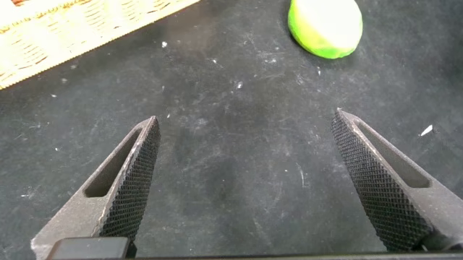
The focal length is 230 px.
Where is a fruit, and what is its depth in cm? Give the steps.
Position in the image: (325, 27)
Edges: (289, 29), (362, 29)
Size in pixels = 362 − 289 = 73 px
Real size ≈ 7.5 cm
Distance from the camera = focal length × real size ÷ size in pixels = 230 × 7.5 ÷ 73 = 23.6 cm
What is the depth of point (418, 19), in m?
0.32
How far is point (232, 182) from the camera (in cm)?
22.8
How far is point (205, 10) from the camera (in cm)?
26.7
